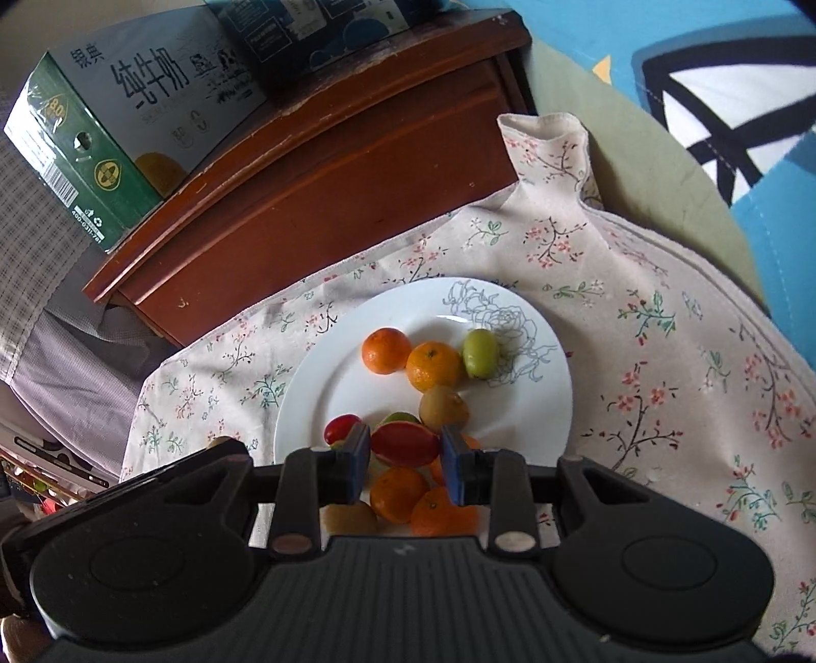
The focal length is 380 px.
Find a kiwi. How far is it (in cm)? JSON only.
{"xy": [443, 406], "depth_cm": 20.5}
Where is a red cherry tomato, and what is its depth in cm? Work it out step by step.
Pixel: (405, 444)
Opposite edges: (404, 466), (407, 422)
Span in pixels = sqrt((407 - 404)^2 + (466 - 422)^2) = 44 px
Real span ≈ 1.6 cm
Distance = focal length * real span / span in pixels = 380 * 1.6 / 44 = 13.8 cm
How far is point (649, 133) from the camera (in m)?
0.123
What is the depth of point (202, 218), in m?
0.289
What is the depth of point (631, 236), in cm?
15.2
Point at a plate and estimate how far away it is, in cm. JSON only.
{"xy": [326, 387], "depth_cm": 28.1}
